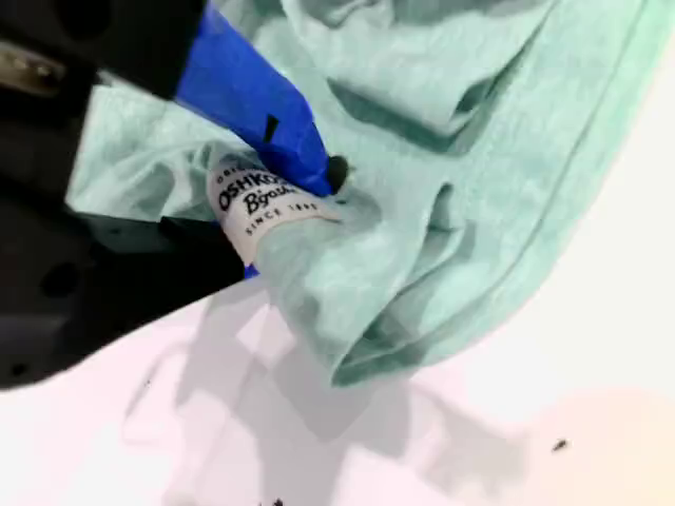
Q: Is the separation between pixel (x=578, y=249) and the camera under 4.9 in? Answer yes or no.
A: Yes
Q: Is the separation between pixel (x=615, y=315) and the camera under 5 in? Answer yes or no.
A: Yes
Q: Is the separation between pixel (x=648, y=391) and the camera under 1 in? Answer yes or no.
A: No
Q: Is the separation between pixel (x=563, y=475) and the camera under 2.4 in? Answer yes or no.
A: No
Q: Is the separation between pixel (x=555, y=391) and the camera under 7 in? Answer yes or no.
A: Yes
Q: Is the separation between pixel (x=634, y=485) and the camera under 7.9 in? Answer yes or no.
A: Yes
